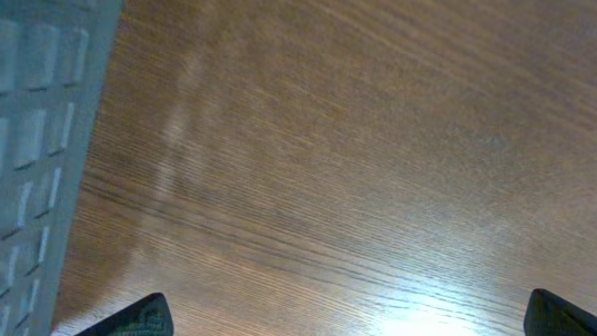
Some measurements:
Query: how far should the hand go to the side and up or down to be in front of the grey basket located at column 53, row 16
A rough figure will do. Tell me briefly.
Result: 5 in to the left and 3 in up, then it's aligned.
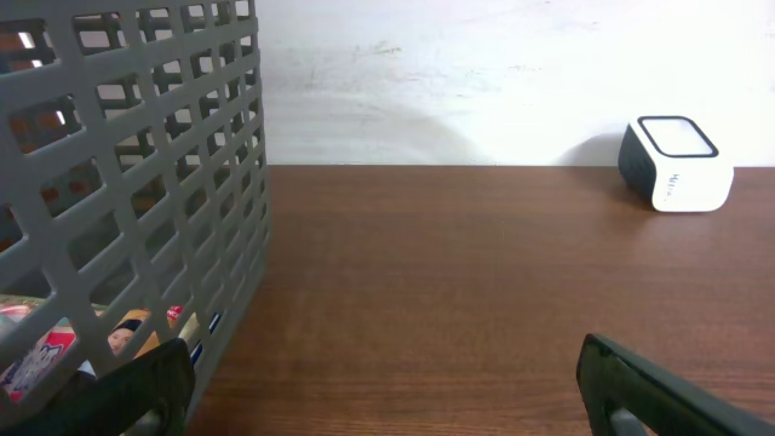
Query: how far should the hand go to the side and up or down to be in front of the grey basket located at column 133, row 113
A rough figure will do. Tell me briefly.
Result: 4 in to the left and 2 in up, then it's aligned.
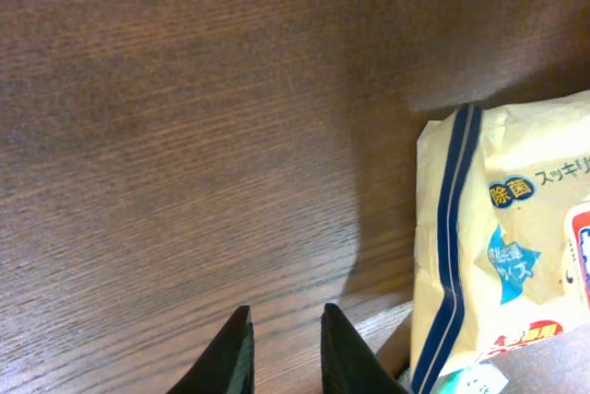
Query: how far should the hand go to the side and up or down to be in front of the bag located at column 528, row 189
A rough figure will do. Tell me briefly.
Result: 4 in to the right and 0 in up, then it's aligned.
